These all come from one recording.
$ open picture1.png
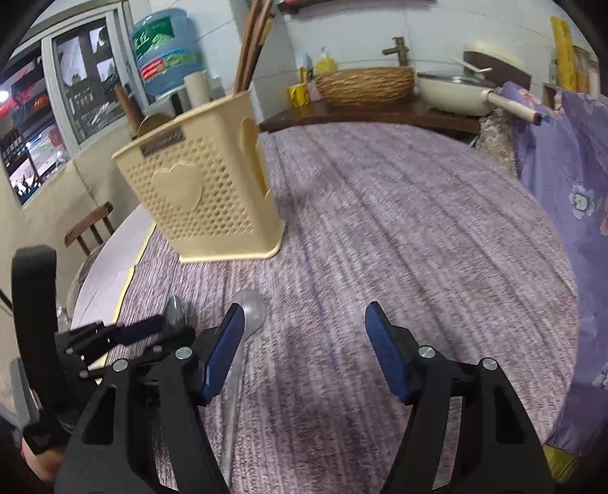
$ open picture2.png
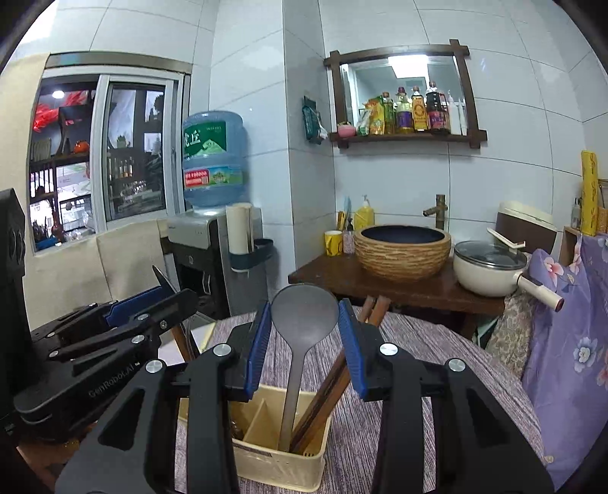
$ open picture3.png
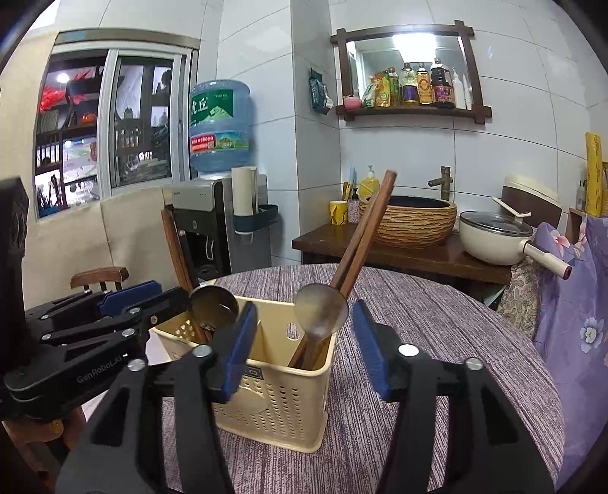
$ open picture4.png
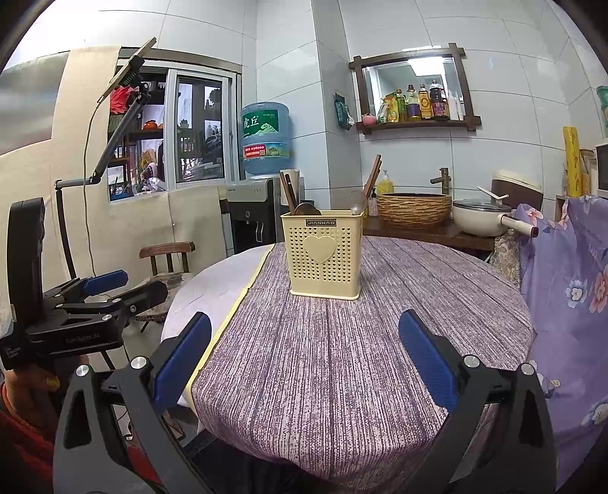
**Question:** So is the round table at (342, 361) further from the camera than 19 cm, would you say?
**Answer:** yes

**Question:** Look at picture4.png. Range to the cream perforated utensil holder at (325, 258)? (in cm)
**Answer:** It's about 40.5 cm away.

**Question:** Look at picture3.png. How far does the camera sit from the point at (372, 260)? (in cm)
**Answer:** The point at (372, 260) sits about 72.4 cm away.

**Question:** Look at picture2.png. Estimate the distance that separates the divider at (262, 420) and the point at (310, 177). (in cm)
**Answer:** Roughly 92.1 cm in a straight line.

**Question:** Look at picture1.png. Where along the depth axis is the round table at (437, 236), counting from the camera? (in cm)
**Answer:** 20.6 cm from the camera.

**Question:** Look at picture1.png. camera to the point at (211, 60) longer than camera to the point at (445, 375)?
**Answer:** yes

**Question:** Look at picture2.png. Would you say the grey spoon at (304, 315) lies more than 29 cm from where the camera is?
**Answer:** no

